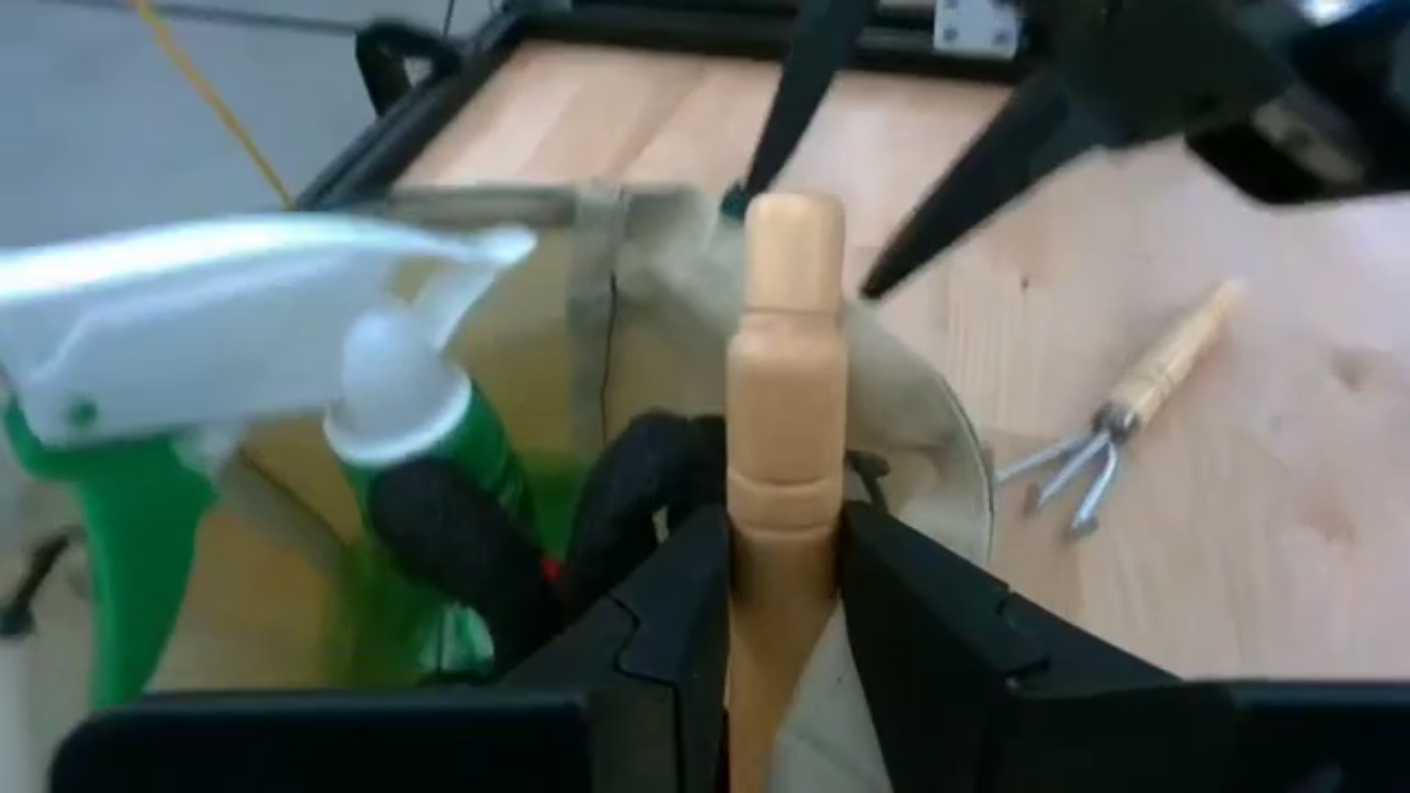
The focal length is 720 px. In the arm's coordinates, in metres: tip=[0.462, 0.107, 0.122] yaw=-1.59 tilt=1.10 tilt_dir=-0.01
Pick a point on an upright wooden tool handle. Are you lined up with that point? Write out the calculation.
Upright wooden tool handle: at (785, 397)
Going straight down, the gripper lands at: (777, 528)
Offset right in the image ≈ 0.000 m
Offset up in the image ≈ 0.003 m
Image right, in the arm's axes = (cos(yaw), sin(yaw)) = (cos(-1.59), sin(-1.59)) = (-0.019, -1.000)
Image up, in the arm's axes = (-sin(yaw), cos(yaw)) = (1.000, -0.019)
Move = offset right × image right + offset up × image up = 0.000 × (-0.019, -1.000) + 0.003 × (1.000, -0.019) = (0.003, 0.000) m
Goal = tip + move = (0.462, 0.107) + (0.003, 0.000) = (0.465, 0.107) m
Length of the move = √(0.003² + 0.000²) = 0.003 m
Lined up (within 0.02 m)? 0.003 < 0.02, so yes
